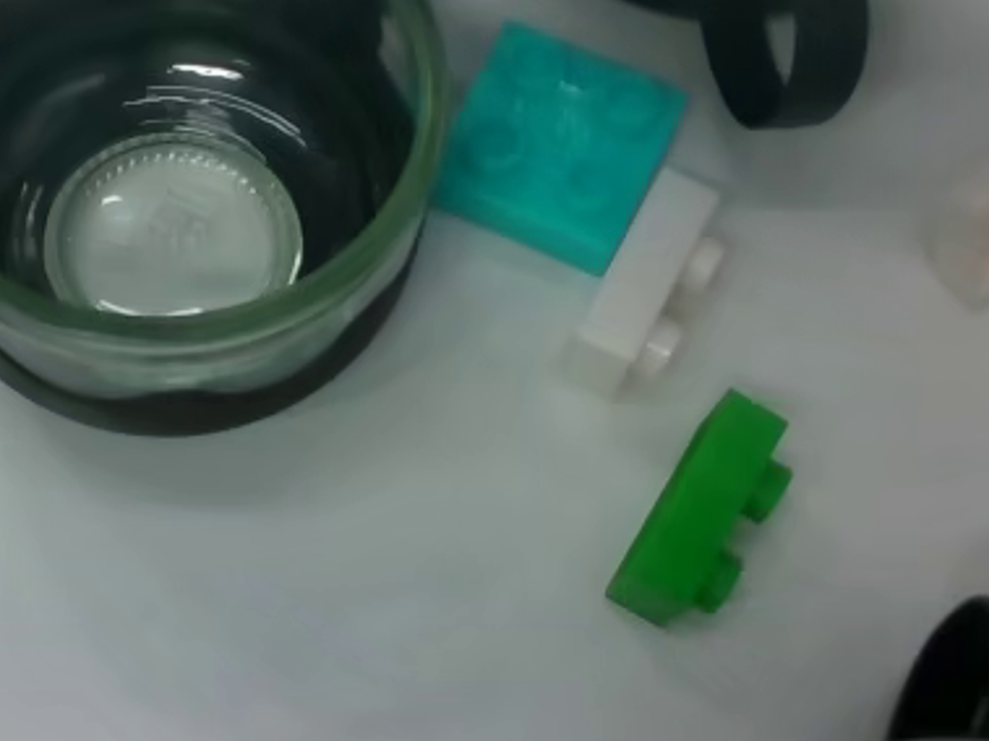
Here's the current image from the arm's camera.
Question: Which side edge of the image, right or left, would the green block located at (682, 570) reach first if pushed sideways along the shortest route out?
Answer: right

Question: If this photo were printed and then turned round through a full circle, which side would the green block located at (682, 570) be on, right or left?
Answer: right

